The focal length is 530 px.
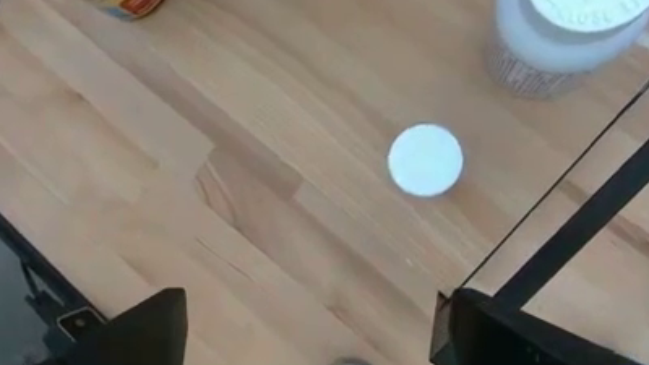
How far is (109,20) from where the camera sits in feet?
1.536

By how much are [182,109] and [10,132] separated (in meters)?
0.193

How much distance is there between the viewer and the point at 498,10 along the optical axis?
265 mm

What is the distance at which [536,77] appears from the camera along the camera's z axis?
28.4cm

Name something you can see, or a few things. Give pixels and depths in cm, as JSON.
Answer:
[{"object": "wooden table", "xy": [133, 133], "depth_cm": 46.2}]

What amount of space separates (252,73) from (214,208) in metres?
0.123

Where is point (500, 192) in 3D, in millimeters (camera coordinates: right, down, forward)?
(113, 7, 352)

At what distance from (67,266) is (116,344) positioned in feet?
1.530

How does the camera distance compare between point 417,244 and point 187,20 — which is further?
point 187,20

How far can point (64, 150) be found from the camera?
0.481 m

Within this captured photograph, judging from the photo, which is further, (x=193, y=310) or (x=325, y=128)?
(x=193, y=310)

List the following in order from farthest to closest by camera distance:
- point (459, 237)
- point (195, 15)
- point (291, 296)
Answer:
point (291, 296) → point (195, 15) → point (459, 237)

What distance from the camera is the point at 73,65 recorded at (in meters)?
0.478

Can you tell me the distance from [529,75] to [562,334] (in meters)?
0.225

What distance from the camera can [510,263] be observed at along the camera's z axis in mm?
381

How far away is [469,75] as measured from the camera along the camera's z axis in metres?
0.356

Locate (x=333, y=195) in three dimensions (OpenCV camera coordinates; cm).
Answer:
(0.5, 1.0, 37.6)

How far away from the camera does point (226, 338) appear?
442mm
